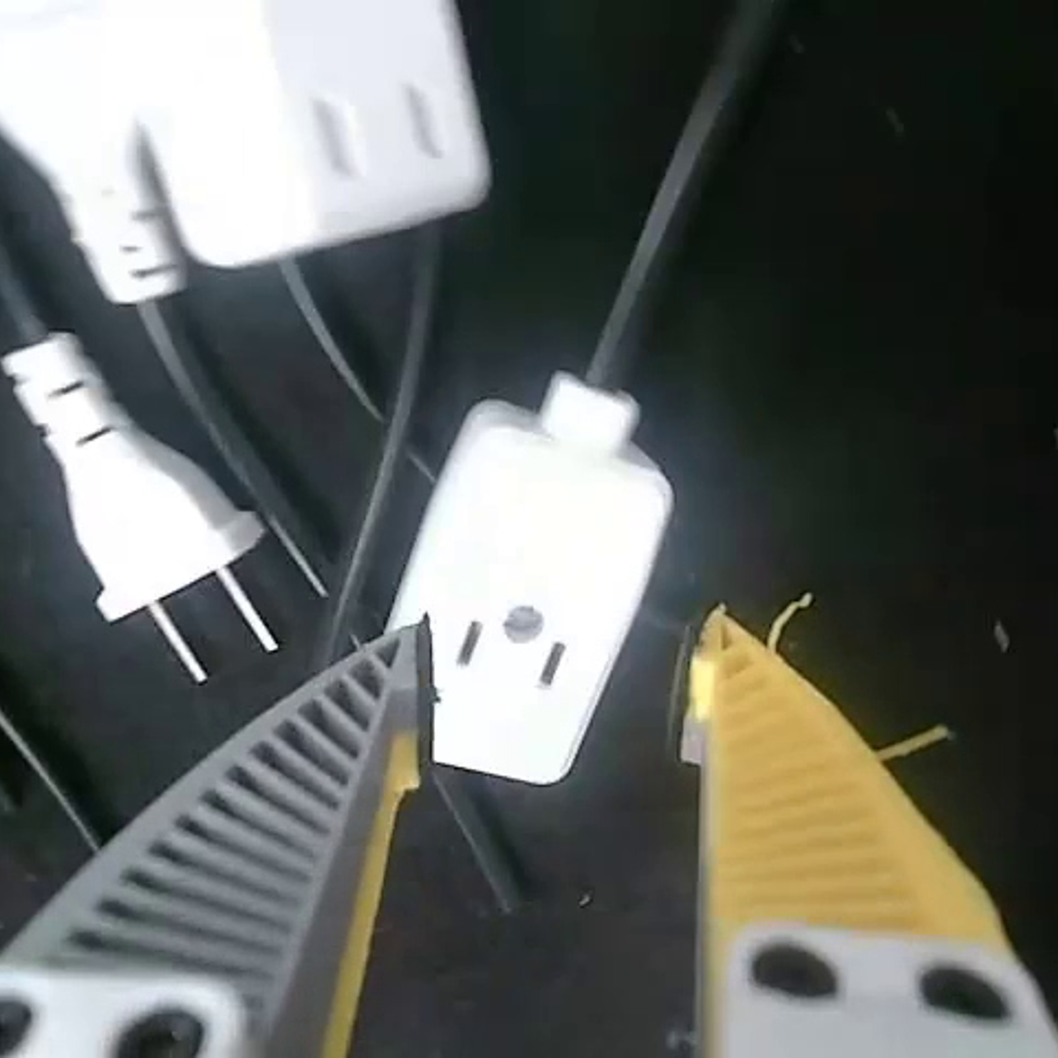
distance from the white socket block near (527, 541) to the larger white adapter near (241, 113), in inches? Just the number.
2.4
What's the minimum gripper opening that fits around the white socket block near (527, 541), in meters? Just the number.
0.032
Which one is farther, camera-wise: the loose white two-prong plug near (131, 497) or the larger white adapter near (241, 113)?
loose white two-prong plug
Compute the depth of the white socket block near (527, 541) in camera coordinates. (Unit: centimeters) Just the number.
13.0
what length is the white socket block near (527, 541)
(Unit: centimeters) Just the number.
5.6
